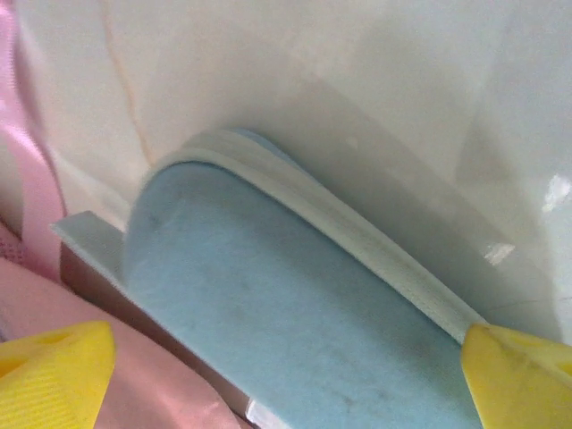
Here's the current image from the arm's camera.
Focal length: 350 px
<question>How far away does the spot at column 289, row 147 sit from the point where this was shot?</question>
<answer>11.9 centimetres</answer>
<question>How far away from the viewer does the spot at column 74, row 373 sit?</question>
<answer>7.8 centimetres</answer>
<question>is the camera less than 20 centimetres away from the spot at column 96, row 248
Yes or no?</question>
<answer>Yes</answer>
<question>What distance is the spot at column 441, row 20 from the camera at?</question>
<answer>8.8 centimetres</answer>
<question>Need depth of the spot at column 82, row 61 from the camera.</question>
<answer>13.2 centimetres</answer>
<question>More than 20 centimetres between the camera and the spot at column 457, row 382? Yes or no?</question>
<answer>No</answer>
